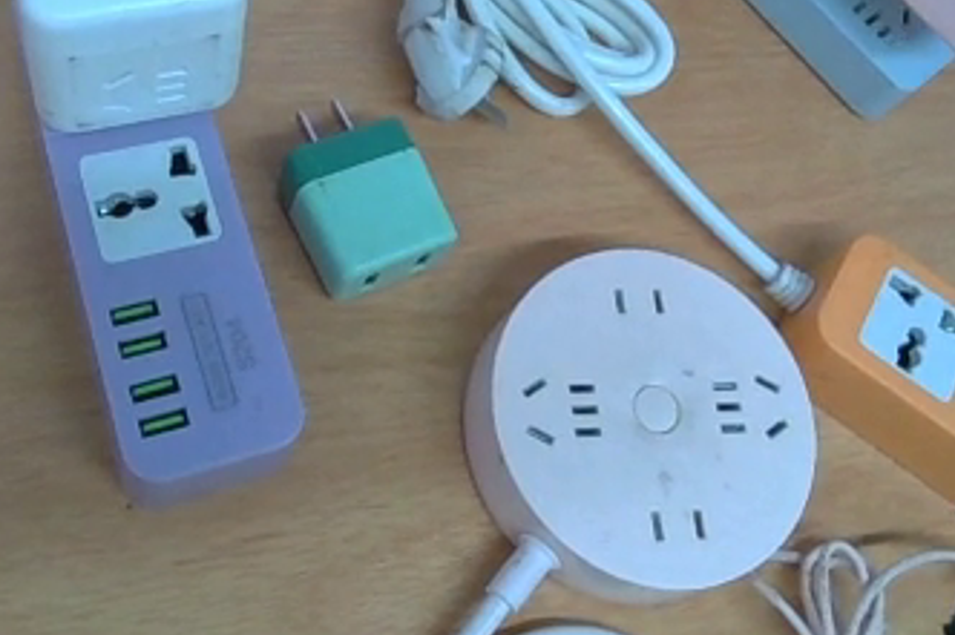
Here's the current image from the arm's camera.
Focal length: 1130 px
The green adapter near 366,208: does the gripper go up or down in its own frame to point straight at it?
Down.

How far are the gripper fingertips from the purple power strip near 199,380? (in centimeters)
Approx. 21.1 centimeters.

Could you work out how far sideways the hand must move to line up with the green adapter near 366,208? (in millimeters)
16 millimeters to the left.

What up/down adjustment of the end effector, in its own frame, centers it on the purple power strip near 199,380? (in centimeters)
10.8 centimeters down.

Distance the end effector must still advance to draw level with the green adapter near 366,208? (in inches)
Approx. 8.9 inches.

